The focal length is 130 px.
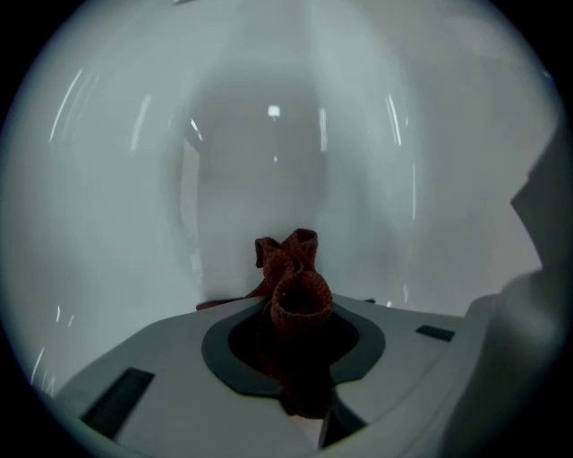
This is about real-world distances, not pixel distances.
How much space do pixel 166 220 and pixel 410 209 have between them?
8.89 inches

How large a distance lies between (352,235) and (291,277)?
6.2cm

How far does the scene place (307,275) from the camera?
0.085 meters

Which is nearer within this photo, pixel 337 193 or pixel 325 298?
pixel 325 298

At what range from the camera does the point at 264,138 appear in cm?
9.2

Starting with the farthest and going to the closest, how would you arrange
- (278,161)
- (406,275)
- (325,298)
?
(406,275), (278,161), (325,298)

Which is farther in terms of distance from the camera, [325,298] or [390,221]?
[390,221]

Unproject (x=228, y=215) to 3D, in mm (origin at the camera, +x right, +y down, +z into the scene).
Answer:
(-44, -10, 95)

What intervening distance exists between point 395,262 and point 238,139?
183 mm

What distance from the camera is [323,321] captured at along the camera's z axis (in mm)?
67

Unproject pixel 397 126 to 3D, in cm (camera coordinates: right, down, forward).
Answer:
(11.6, -10.8, 9.9)

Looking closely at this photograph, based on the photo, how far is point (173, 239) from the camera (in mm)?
90

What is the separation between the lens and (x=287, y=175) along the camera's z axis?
97mm

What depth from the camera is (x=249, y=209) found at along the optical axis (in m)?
0.097

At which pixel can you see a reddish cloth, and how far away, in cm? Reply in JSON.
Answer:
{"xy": [291, 269], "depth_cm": 9.1}

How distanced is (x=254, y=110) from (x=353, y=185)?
0.102m

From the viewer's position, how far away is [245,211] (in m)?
0.097

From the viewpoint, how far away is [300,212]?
0.332 ft
